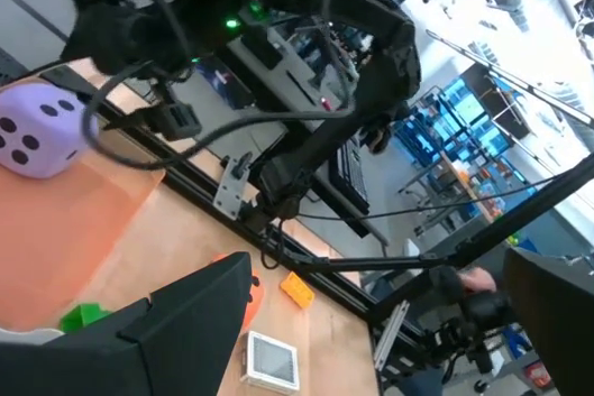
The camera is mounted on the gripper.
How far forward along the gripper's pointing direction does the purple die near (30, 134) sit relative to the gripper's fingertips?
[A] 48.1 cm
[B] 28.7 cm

[B] 28.7 cm

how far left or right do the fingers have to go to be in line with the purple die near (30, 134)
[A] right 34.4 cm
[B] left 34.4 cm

[B] left 34.4 cm

